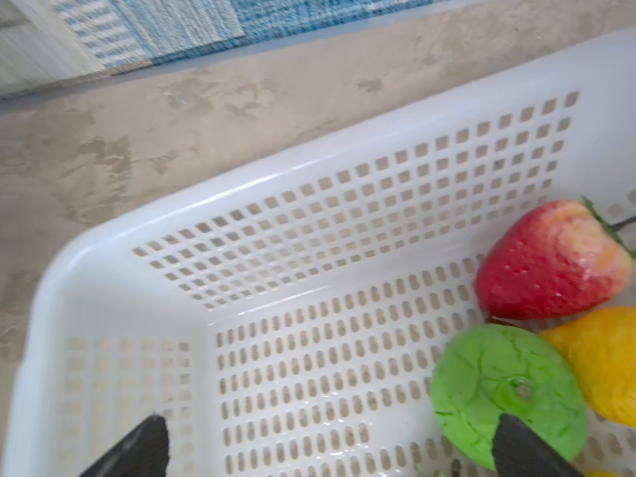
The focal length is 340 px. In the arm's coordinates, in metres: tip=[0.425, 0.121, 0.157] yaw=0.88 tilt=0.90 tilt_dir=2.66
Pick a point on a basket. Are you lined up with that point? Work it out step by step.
Basket: pixel (323, 162)
Spot straight below the gripper: (380, 418)
Error right in the picture ~ -0.010 m
Error up in the picture ~ 0.114 m
Picture right, in the arm's axes = (cos(yaw), sin(yaw)) = (cos(0.88), sin(0.88)) = (0.637, 0.771)
Picture up, in the arm's axes = (-sin(yaw), cos(yaw)) = (-0.771, 0.637)
Move = error right * picture right + error up * picture up = -0.010 * (0.637, 0.771) + 0.114 * (-0.771, 0.637) = (-0.094, 0.065) m
Goal = tip + move = (0.425, 0.121) + (-0.094, 0.065) = (0.331, 0.186) m
Length of the move = sqrt((-0.094)**2 + 0.065**2) = 0.114 m
Lined up (within 0.02 m)? 0.114 >= 0.02, so no
